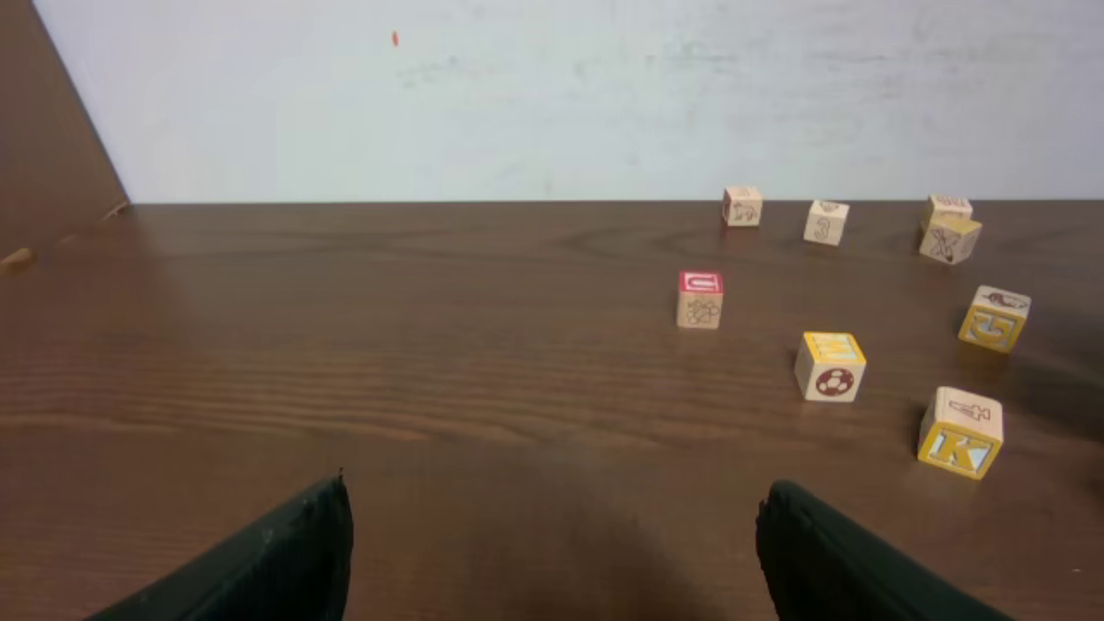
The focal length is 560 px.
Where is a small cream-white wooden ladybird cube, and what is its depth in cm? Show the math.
Position in the image: (830, 368)
Opposite edges: (829, 401), (832, 334)
Size in the image = sqrt((832 - 829)^2 + (401 - 334)^2) = 67 px
Physical size: about 4.1 cm
Distance from the camera = focal length * physical size / size in the image = 560 * 4.1 / 67 = 34.3 cm
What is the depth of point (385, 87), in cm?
55.8
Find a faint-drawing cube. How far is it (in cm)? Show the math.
Position in the image: (963, 416)
Opposite edges: (949, 470), (974, 395)
Size in the image = sqrt((974 - 949)^2 + (470 - 395)^2) = 79 px
Physical size: about 4.2 cm
Distance from the camera = focal length * physical size / size in the image = 560 * 4.2 / 79 = 29.8 cm
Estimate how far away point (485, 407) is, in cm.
34.8
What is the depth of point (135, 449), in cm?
33.1
